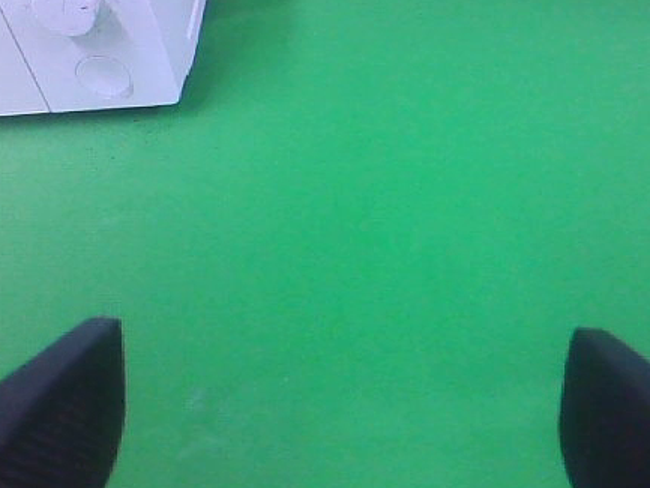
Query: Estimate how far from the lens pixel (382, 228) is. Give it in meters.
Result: 0.457
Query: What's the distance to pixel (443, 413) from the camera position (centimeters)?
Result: 38.1
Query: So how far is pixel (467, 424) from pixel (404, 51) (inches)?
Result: 11.8
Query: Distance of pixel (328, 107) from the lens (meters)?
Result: 0.531
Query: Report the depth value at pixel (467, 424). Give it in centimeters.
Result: 37.6
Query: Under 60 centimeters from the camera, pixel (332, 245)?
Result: yes
